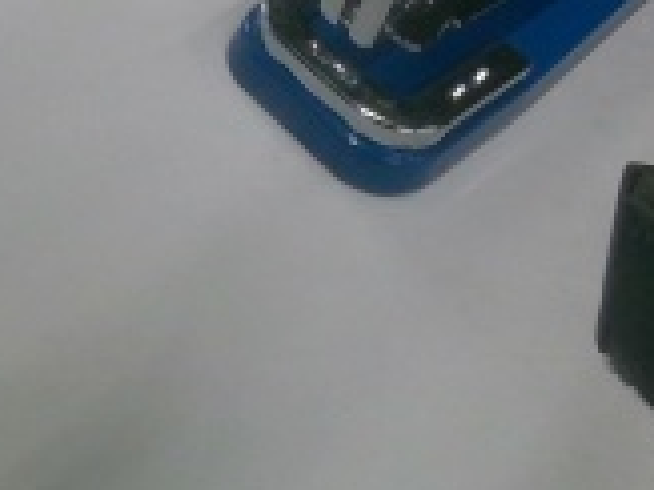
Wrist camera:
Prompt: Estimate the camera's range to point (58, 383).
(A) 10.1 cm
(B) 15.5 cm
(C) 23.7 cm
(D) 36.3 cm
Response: (B)

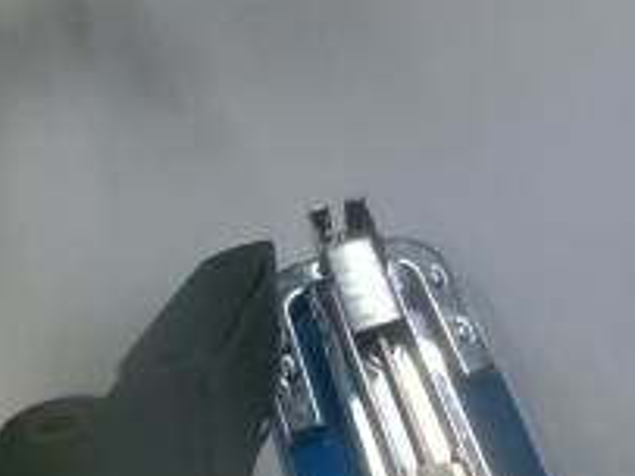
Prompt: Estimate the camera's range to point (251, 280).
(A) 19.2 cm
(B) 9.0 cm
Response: (B)

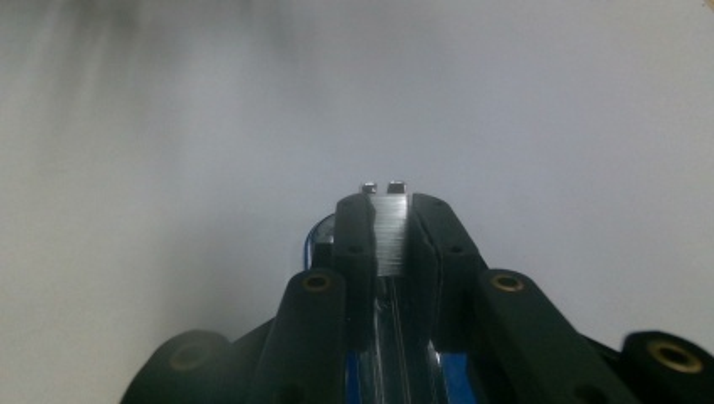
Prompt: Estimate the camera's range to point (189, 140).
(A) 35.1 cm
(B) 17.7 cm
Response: (B)

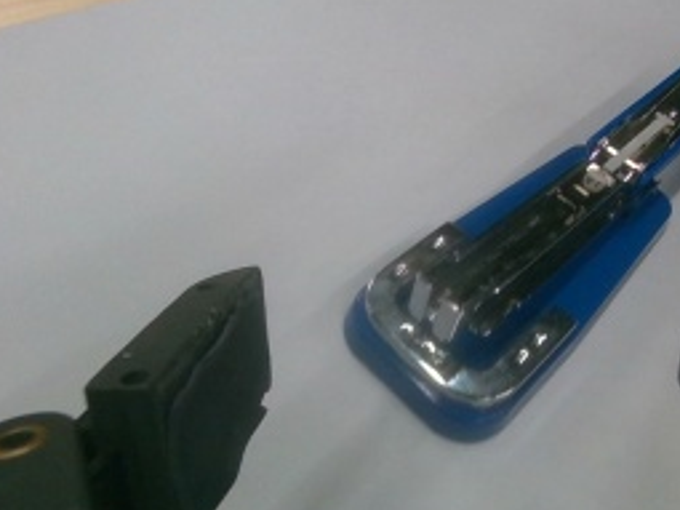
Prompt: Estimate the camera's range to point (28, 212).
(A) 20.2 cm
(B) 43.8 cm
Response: (A)

